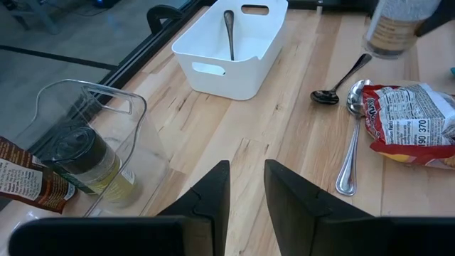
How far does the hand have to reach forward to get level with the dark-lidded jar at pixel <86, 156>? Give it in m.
Along the gripper's pointing direction, the dark-lidded jar at pixel <86, 156> lies ahead of the fingertips by 0.096 m.
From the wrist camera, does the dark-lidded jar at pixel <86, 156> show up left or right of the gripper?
To line up with the dark-lidded jar at pixel <86, 156>, the gripper must shift left.
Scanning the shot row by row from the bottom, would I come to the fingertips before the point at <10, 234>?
No.
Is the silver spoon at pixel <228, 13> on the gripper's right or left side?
In the photo, the silver spoon at pixel <228, 13> is found to the left of the gripper.
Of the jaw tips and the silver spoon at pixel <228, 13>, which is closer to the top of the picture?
The silver spoon at pixel <228, 13> is nearer the top of the picture than the jaw tips.
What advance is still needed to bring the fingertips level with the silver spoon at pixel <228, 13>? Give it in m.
The silver spoon at pixel <228, 13> lies ahead of the gripper tips, along the gripper axis, by 0.412 m.
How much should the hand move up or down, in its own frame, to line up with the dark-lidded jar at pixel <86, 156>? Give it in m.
The gripper's vertical error to the dark-lidded jar at pixel <86, 156>, expressed in its own frame, is 0.041 m down.
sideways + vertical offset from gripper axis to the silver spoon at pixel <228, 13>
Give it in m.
In the gripper's frame, pointing the fingers straight at the silver spoon at pixel <228, 13> calls for a shift of 0.013 m left and 0.119 m up.
